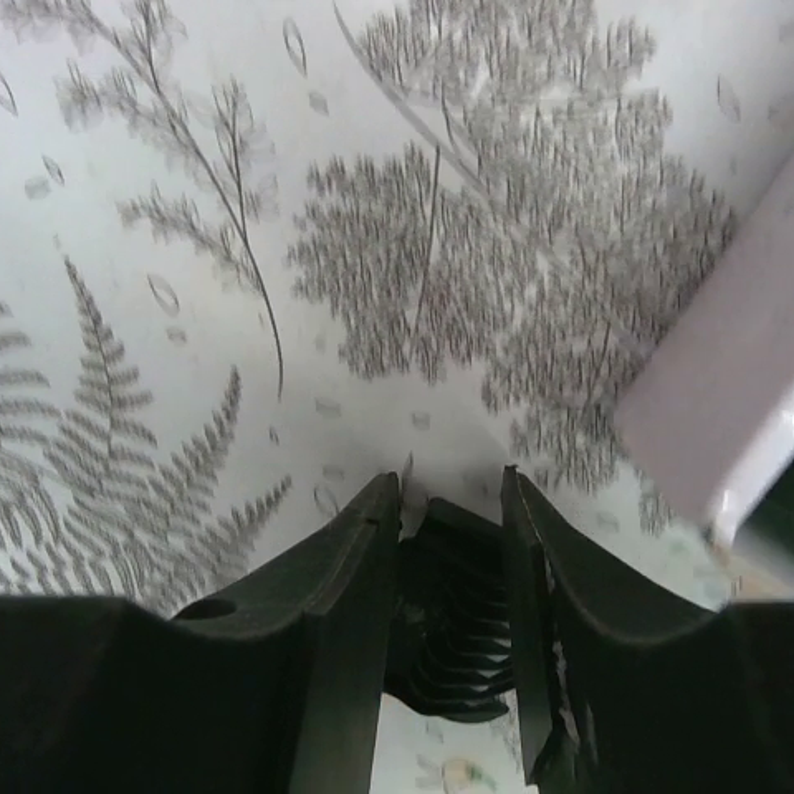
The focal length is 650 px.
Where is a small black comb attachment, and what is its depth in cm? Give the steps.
Pixel: (459, 637)
Edges: (445, 719), (470, 513)
Size in the image = sqrt((470 - 445)^2 + (719 - 513)^2) = 208 px
Real size ≈ 4.7 cm
Depth = focal length * real size / size in the image = 650 * 4.7 / 208 = 14.7 cm
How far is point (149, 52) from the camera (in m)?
0.131
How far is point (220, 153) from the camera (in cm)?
13.6
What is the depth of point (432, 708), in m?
0.146
